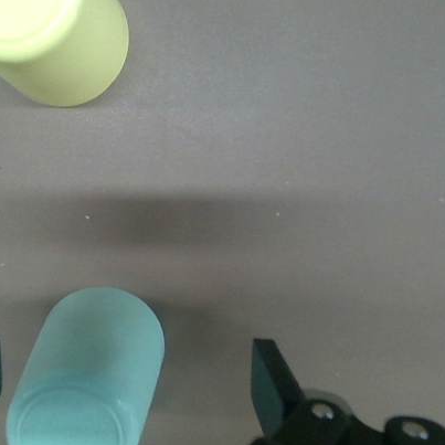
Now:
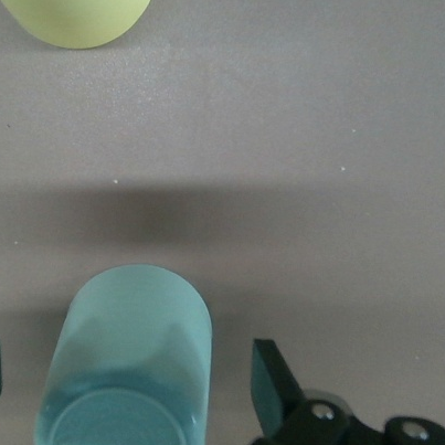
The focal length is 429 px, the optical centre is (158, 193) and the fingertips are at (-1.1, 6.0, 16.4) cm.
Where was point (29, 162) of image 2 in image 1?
[17, 196]
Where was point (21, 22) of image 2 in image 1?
[13, 84]
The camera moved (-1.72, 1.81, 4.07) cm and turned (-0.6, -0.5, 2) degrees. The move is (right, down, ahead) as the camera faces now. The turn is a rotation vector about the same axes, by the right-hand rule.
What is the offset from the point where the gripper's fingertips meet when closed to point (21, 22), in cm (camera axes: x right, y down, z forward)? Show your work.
Match in image 1: (13, 84)
Lens distortion: small
Corrected for the turn = (13, 84) rotated by (0.6, 0.5, -2) degrees = (13, 85)
Shift in y = 85 - 22 = 63 px
Pixels from centre = 85 - 193 = -108 px
Depth = (focal length · move down - pixels from centre · move ahead) / shift = (429 · 1.81 - (-108) · 4.07) / 63 = (776.49 - (-439.56)) / 63 = 1216.05 / 63 = 19.3 cm
Right of the camera = (x - centre x) · depth / focal length = (21 - 158) · 19.3 / 429 = -6.2 cm
Down from the camera = (y - centre y) · depth / focal length = (22 - 193) · 19.3 / 429 = -7.7 cm
Offset = (right, down, depth) - fingertips = (-6.2, -7.7, 19.3) - (-1.1, 6.0, 16.4) = (-5.1, -13.7, 2.9) cm
Would the fingertips close on that exact spot? no
